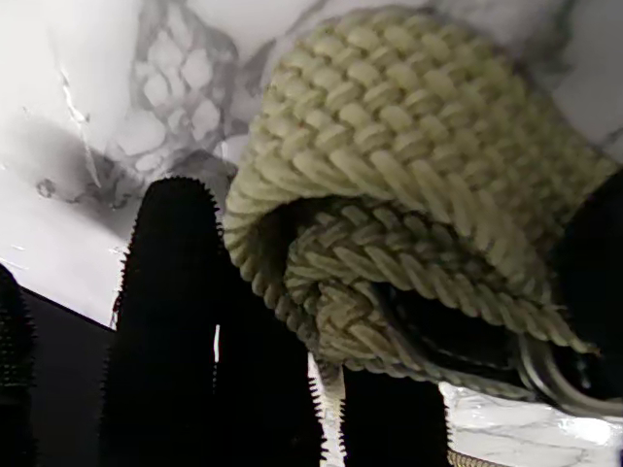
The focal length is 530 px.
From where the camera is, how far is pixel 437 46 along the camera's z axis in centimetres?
8.4

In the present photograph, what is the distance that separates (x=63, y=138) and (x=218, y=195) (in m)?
0.04

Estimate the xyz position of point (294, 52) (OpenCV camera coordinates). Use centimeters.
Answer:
(-0.3, -2.9, 8.9)

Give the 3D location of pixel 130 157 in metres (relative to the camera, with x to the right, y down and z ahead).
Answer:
(-0.041, -0.017, 0.117)

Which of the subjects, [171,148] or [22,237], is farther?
[22,237]

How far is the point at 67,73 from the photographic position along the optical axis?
9.8cm

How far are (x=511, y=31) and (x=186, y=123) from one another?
5.9 cm

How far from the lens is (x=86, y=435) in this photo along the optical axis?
0.586ft

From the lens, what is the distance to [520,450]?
0.963 ft

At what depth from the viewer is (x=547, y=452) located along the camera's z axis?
29.0cm

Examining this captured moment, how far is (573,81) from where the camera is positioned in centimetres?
9.4

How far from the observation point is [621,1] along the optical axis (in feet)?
0.27

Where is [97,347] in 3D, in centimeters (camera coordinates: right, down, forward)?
(-8.2, 4.3, 19.3)

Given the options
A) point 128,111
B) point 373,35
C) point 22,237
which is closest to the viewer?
point 373,35

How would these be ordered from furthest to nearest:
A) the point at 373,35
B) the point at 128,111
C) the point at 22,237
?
the point at 22,237 > the point at 128,111 > the point at 373,35

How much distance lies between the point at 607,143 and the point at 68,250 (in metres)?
0.14

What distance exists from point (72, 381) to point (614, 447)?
0.832 ft

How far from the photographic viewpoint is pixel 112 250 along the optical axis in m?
0.15

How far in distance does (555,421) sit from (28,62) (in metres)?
0.25

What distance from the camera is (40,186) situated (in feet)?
0.42

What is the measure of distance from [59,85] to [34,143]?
0.02 m

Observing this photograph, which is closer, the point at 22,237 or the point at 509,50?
the point at 509,50
